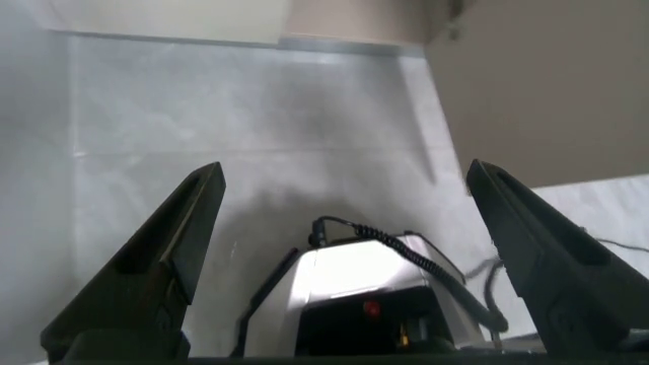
<question>How far is the surface at <334, 208> located from the surface at <580, 90>?</question>
<answer>approximately 56.0 cm</answer>
<question>Depth estimate for the surface at <416, 325>, please.</question>
<answer>approximately 62.4 cm</answer>
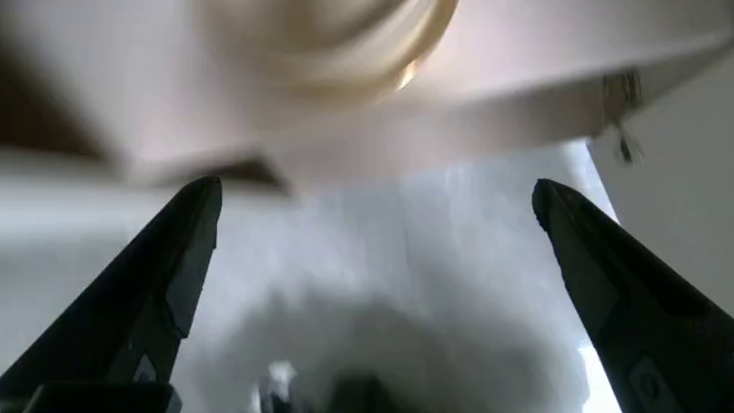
<question>How far is the surface at <357, 150> located from the surface at <365, 383>?</question>
<answer>approximately 39.3 cm</answer>
<question>Depth estimate for the surface at <488, 192>, please.</question>
<answer>approximately 65.9 cm</answer>
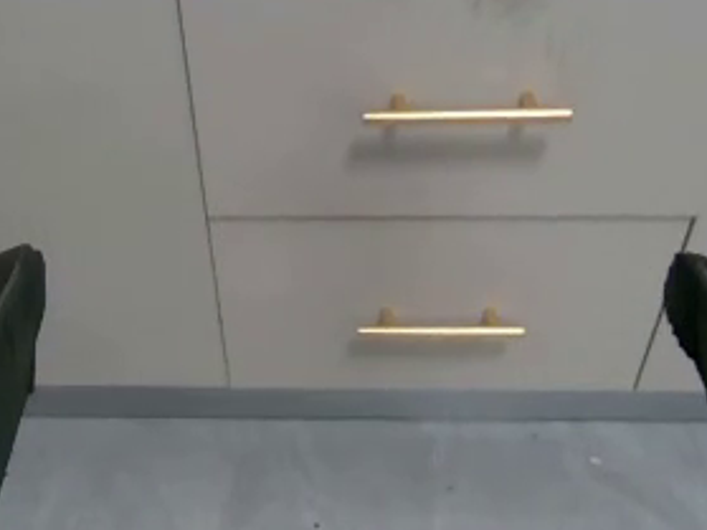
<question>How far is the surface at <188, 394> located from the surface at <257, 57>?</question>
<answer>approximately 41.0 cm</answer>
<question>Depth estimate for the surface at <518, 59>, please.</question>
<answer>approximately 65.9 cm</answer>
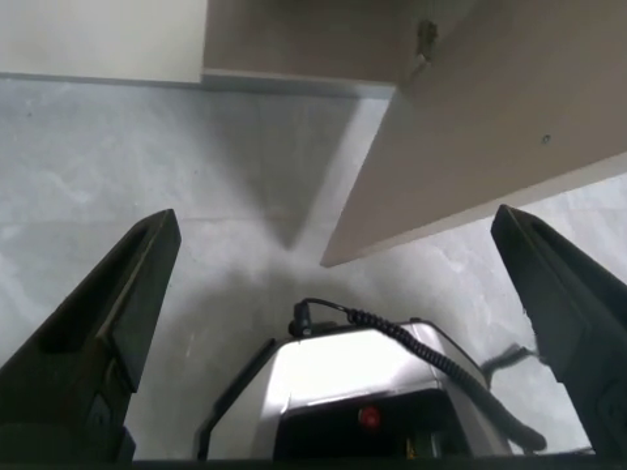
<question>How far is the surface at <431, 248> located from the surface at <229, 407>?</question>
<answer>approximately 59.0 cm</answer>
<question>Depth estimate for the surface at <22, 213>, please.</question>
<answer>approximately 73.8 cm</answer>
